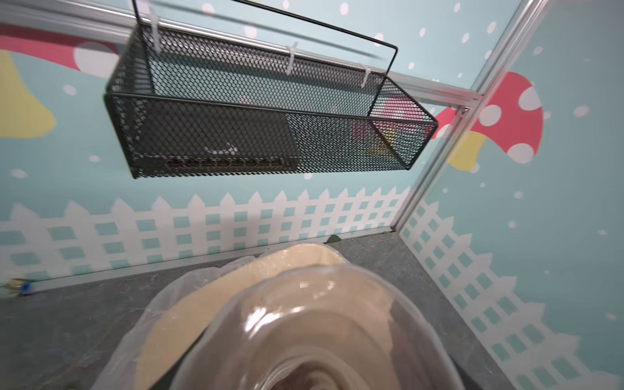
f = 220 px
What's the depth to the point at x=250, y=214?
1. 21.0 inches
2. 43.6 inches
1

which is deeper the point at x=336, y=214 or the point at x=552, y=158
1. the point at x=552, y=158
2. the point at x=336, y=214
2

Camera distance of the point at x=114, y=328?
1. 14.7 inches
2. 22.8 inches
1

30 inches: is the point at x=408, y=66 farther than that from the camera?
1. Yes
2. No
2

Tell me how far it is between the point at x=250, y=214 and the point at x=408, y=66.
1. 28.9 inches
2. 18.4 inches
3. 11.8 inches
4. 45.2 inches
2

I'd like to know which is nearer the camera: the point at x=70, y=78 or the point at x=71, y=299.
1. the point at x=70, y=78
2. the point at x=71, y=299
1

